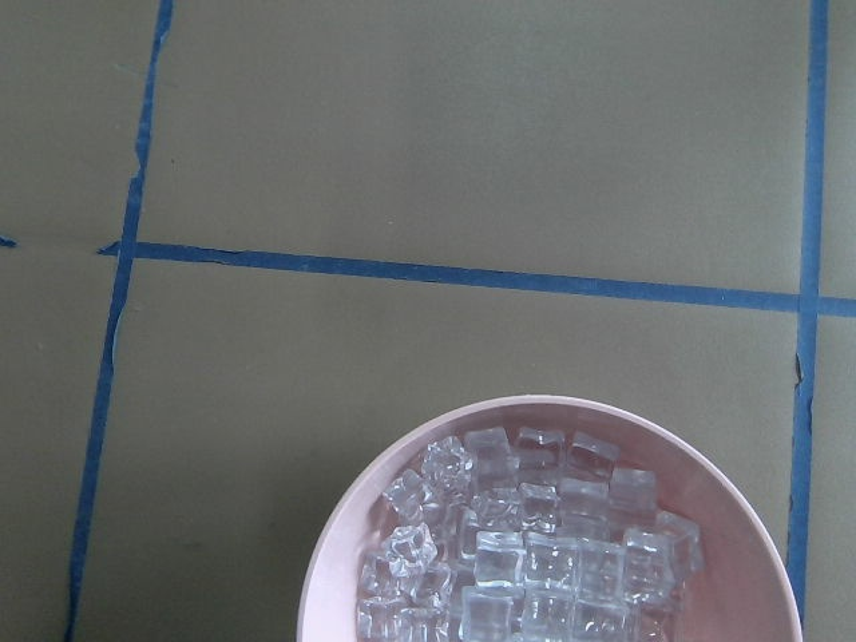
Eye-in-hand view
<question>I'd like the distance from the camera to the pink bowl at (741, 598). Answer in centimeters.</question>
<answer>27.3cm</answer>
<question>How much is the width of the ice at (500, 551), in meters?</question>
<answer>0.022m</answer>
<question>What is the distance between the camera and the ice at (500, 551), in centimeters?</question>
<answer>29.6cm</answer>
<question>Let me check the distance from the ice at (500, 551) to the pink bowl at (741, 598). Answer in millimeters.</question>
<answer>107mm</answer>
